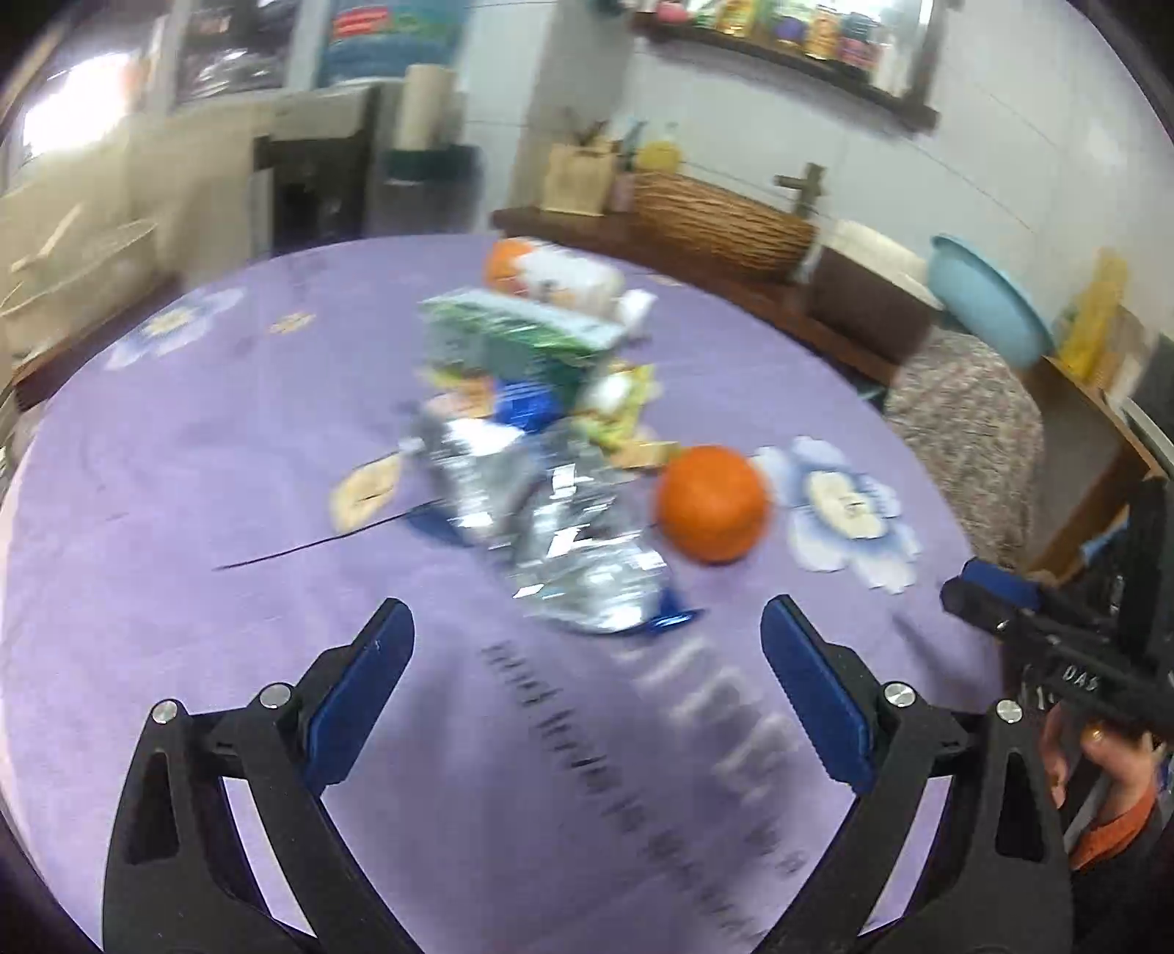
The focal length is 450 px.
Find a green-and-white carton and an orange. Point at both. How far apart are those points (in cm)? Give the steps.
Green-and-white carton: pixel (513, 337), depth ≈ 24.0 cm
Orange: pixel (711, 503), depth ≈ 19.0 cm
Gap in the image plane ≈ 12.9 cm
Depth gap = 24.0 - 19.0 = 5.0 cm
Straight-line distance = sqrt(gap in the image plane^2 + depth gap^2) = sqrt(12.9^2 + 5.0^2) = 13.8 cm
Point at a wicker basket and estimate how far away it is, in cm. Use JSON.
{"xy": [719, 220], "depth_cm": 64.6}
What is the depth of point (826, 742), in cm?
6.8
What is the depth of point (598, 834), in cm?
11.3
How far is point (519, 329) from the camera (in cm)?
23.9
